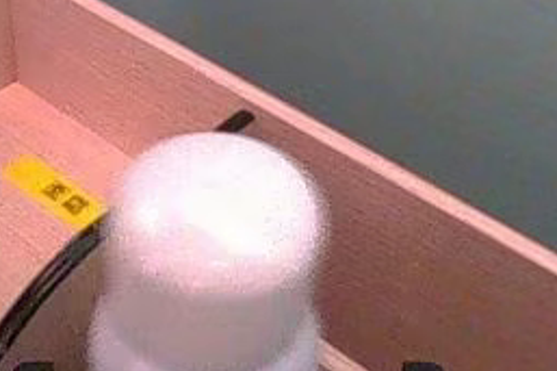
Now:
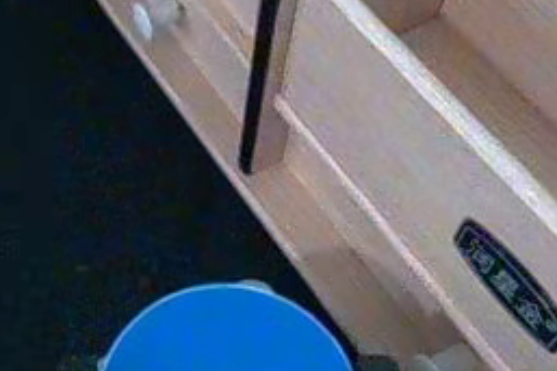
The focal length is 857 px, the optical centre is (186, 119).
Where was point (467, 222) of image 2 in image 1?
out of view
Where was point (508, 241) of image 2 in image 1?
out of view
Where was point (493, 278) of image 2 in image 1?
out of view
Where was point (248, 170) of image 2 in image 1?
out of view
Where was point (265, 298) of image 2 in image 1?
out of view
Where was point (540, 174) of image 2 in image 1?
out of view
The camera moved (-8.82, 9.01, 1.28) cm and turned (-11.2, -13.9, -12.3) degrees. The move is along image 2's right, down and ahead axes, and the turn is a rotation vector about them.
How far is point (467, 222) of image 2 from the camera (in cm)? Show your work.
Same point in image 1: out of view, so can't triangulate
Depth by eye ≈ 17.8 cm
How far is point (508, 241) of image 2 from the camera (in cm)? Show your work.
Same point in image 1: out of view, so can't triangulate
Depth by eye ≈ 16.8 cm
